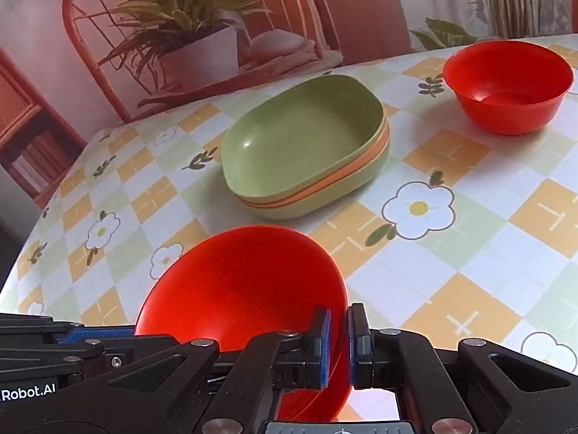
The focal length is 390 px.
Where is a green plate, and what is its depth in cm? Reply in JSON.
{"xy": [319, 125], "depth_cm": 38.5}
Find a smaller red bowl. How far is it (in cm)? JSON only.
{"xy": [511, 87], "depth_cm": 35.3}
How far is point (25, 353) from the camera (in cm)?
10.5
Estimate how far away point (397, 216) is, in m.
0.307
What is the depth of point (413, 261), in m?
0.278
